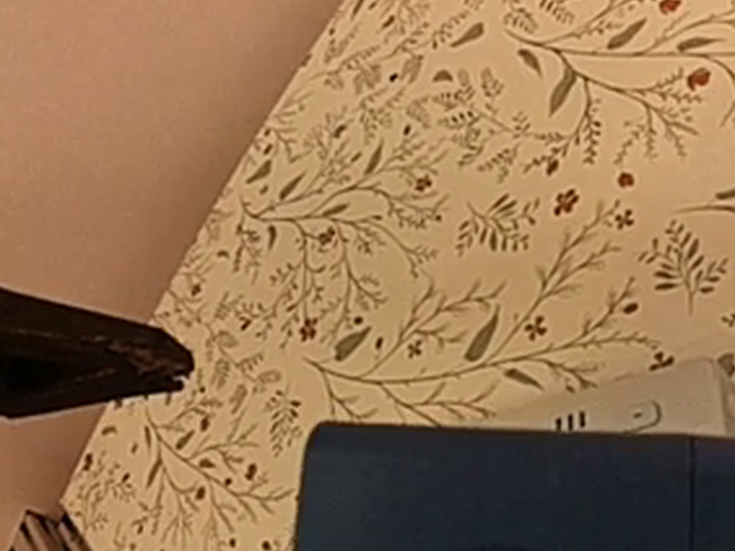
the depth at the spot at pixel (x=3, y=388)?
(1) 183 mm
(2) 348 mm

1

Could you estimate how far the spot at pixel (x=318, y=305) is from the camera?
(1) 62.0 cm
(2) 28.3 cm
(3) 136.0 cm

1

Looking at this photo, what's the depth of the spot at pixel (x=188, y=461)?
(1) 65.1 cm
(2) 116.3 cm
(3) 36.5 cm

1

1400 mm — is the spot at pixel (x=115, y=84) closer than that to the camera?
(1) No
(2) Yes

2

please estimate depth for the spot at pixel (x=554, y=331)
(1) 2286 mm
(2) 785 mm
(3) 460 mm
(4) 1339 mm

3

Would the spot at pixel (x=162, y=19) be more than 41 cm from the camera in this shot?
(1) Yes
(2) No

1

